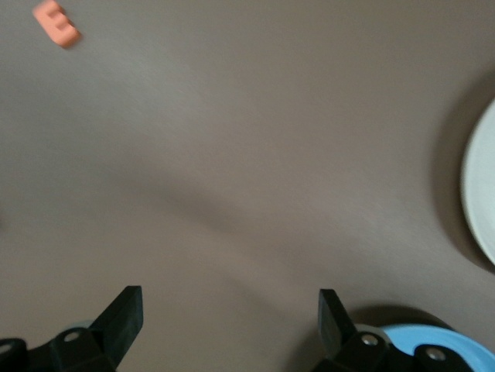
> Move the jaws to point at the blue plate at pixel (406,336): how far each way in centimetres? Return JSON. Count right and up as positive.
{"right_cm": 14.4, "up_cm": -7.1}
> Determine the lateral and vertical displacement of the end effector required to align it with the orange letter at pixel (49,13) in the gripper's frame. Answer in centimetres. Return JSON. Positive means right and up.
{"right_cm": -15.3, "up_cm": 19.7}
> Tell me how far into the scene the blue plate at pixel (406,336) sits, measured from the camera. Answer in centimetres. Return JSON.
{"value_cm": 25.4}
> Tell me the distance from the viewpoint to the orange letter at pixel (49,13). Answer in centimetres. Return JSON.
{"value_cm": 24.2}
